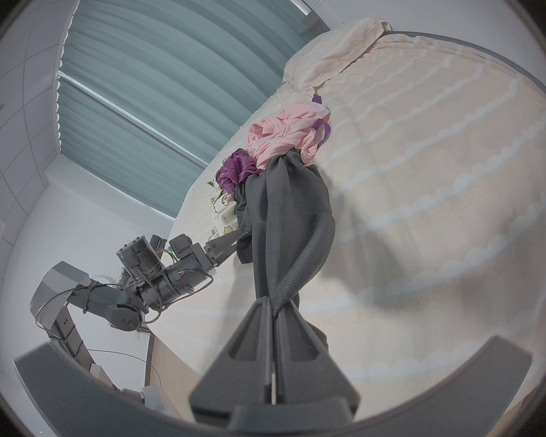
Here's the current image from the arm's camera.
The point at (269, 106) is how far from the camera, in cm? 78.2 cm
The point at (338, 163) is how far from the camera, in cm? 26.1 cm
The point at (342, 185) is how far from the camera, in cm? 23.6 cm
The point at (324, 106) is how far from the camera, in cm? 36.9 cm
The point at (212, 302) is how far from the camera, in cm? 36.0 cm
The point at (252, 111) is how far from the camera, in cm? 134.2 cm
